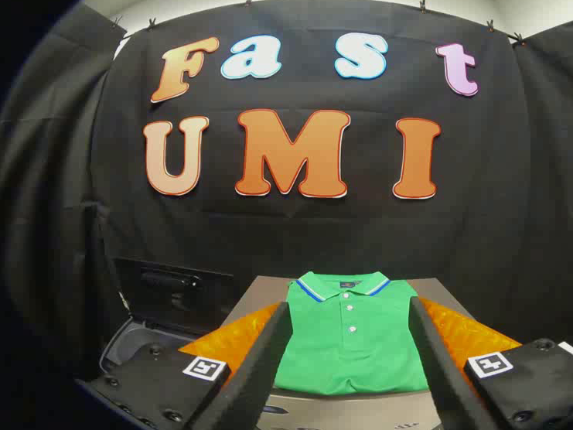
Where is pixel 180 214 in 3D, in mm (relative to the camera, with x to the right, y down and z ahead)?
(-425, 6, 924)

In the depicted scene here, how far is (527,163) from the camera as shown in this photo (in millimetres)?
635

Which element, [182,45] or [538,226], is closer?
[538,226]

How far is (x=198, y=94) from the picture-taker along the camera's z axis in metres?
0.80

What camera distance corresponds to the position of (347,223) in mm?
827

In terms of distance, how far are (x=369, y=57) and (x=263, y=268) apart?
0.96 meters

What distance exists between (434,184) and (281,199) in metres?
0.53

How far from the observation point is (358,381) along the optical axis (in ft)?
0.70

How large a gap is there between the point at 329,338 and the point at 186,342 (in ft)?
1.57

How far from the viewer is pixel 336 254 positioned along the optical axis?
86.0cm

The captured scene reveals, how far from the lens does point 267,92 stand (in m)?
0.76

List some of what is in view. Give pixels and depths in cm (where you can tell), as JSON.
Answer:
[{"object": "table", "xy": [345, 421]}, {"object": "green polo shirt", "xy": [351, 336], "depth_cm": 29.9}, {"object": "washing machine", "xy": [140, 341]}, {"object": "orange sheet", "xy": [468, 336]}]

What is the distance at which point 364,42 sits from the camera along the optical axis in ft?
2.16

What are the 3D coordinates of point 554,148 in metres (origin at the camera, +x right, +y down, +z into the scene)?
(0.970, -0.272, 0.477)

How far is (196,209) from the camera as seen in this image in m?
0.91

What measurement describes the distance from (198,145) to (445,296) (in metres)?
0.91

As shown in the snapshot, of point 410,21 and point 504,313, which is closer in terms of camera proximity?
point 410,21
